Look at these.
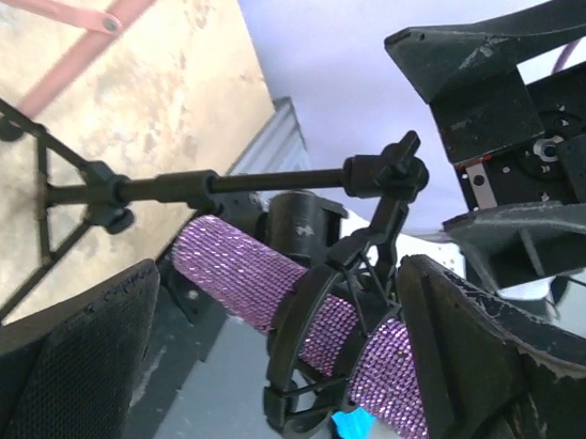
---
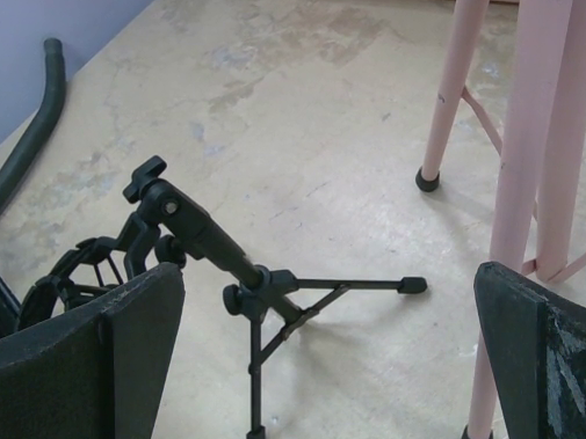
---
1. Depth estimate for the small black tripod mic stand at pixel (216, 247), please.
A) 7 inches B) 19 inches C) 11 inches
C)
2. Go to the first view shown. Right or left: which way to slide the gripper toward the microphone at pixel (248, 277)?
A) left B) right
A)
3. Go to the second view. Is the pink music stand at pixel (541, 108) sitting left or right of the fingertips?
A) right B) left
A)
